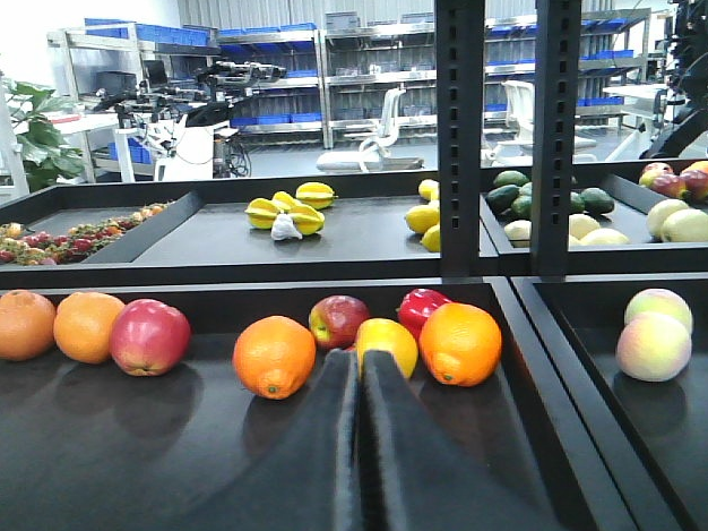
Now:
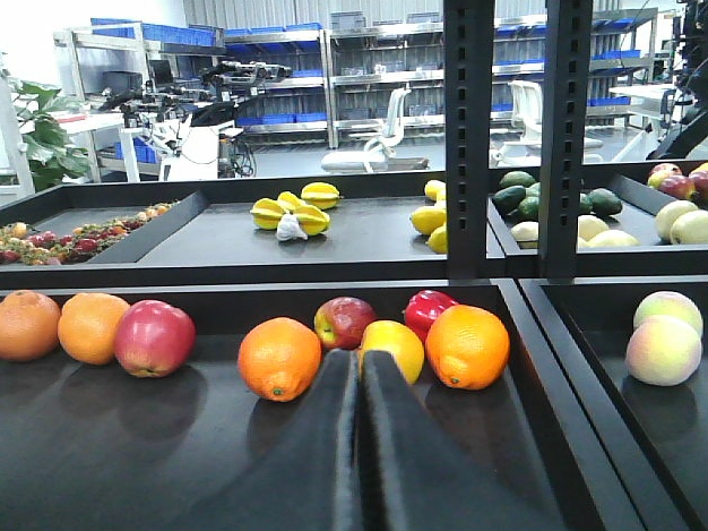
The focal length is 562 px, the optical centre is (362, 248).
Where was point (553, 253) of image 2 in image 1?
[545, 251]
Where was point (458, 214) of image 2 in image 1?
[451, 213]
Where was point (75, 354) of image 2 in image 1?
[70, 354]
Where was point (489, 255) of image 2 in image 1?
[482, 253]
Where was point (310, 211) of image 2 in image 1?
[305, 210]
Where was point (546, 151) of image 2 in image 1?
[537, 150]
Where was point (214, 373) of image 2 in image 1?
[209, 371]
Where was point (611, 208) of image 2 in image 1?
[603, 207]
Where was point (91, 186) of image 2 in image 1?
[85, 186]
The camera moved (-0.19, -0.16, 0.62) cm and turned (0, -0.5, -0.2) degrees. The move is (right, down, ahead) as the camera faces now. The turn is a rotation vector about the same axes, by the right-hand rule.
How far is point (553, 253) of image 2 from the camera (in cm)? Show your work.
Match in image 1: (545, 251)
Lens distortion: small
Without the rotation = (545, 251) rotated by (0, 0.5, 0.2) degrees = (550, 252)
Disparity in x = 550 − 553 = -3 px, too small to triangulate
Depth ≈ 77.2 cm
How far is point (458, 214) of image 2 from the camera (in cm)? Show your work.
Match in image 1: (451, 213)
Lens distortion: small
Without the rotation = (451, 213) rotated by (0, 0.5, 0.2) degrees = (456, 213)
Disparity in x = 456 − 458 = -2 px, too small to triangulate
Depth ≈ 77.2 cm
